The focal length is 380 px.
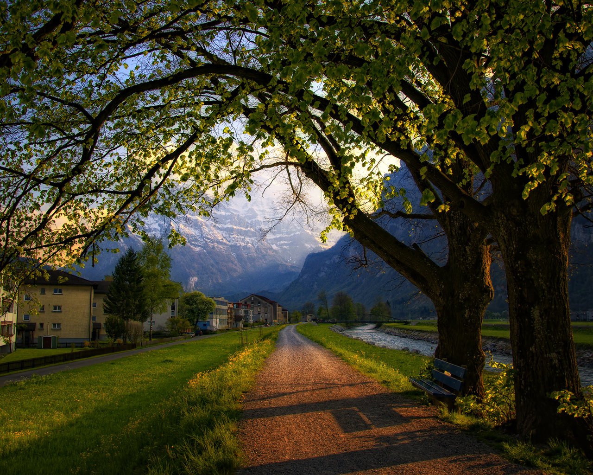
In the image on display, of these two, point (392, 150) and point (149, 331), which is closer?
point (392, 150)

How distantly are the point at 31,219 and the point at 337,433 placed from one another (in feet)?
30.9

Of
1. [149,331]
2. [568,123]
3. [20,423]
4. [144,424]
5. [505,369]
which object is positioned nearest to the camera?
[568,123]

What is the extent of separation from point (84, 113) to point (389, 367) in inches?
581

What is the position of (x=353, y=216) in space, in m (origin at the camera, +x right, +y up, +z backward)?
(1.37, 0.50, -9.16)

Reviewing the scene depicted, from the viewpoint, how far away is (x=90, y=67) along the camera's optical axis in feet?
28.4

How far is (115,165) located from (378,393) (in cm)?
975

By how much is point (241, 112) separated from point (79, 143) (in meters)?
3.94

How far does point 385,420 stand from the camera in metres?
7.87

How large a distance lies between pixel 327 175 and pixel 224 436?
19.5 feet

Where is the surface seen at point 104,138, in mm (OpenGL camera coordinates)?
(-5034, 2611, -10062)

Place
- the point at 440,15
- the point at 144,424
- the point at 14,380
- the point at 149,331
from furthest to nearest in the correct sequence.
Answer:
the point at 149,331 → the point at 14,380 → the point at 144,424 → the point at 440,15

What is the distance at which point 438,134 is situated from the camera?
5.30m

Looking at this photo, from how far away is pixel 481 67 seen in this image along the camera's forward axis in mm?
5895

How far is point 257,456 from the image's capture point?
6.06 metres

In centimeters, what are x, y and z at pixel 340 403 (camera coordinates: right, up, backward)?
(110, -413, -954)

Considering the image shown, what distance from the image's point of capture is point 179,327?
74125 mm

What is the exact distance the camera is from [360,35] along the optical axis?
20.3 ft

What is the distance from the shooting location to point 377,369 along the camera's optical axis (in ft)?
48.0

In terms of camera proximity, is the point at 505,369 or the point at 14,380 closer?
the point at 505,369

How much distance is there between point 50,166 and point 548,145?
11.0 metres

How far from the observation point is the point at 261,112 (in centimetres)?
618
